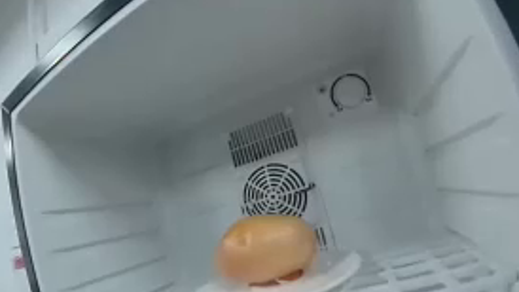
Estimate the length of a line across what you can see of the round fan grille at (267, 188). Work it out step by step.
Real size: about 8.5 cm
Edge pixels: (243, 187), (311, 190)
Size in pixels = sqrt((311 - 243)^2 + (190 - 187)^2) = 68 px
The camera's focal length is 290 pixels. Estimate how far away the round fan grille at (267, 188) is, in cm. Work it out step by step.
Depth = focal length * real size / size in pixels = 290 * 8.5 / 68 = 36.2 cm
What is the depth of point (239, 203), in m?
0.373
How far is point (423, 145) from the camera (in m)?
0.255
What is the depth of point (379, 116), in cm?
29.7
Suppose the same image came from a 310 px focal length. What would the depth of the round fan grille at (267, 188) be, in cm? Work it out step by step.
Depth = focal length * real size / size in pixels = 310 * 8.5 / 68 = 38.8 cm
